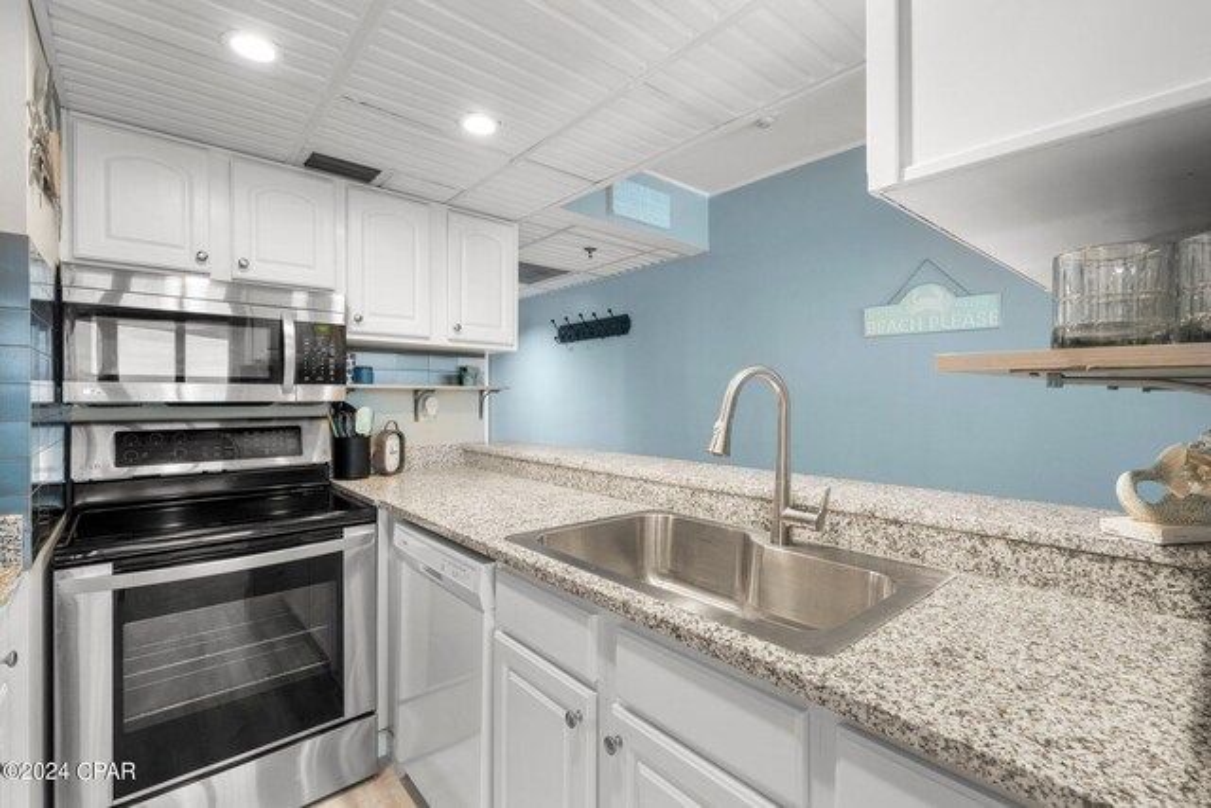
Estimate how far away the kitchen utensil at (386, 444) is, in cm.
242.0
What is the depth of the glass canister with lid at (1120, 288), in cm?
57.5
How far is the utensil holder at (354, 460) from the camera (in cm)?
227.7
